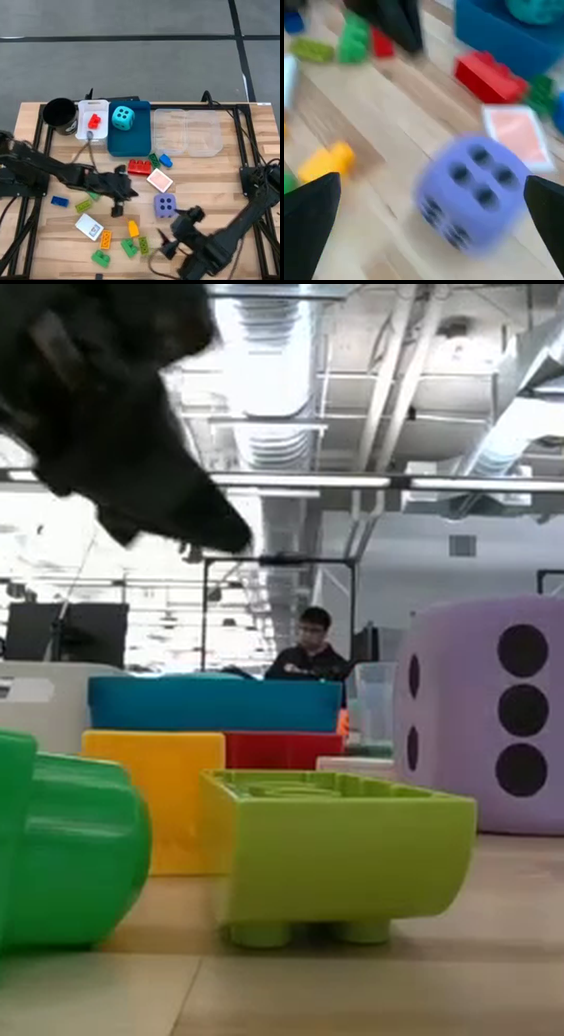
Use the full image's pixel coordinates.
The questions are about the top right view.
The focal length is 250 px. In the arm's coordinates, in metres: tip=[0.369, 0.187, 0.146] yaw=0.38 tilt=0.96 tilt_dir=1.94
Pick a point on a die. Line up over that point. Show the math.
Die: pixel (473, 190)
Spot straight below the gripper: (418, 256)
Offset right in the image ≈ 0.039 m
Offset up in the image ≈ 0.034 m
Image right, in the arm's axes = (cos(yaw), sin(yaw)) = (cos(0.38), sin(0.38)) = (0.929, 0.371)
Image up, in the arm's axes = (-sin(yaw), cos(yaw)) = (-0.371, 0.929)
Move = offset right × image right + offset up × image up = 0.039 × (0.929, 0.371) + 0.034 × (-0.371, 0.929) = (0.024, 0.046) m
Target = tip + move = (0.369, 0.187) + (0.024, 0.046) = (0.393, 0.233) m
Length of the move = √(0.024² + 0.046²) = 0.052 m
Lined up to begin with (within 0.02 m)? 0.052 ≥ 0.02, so no
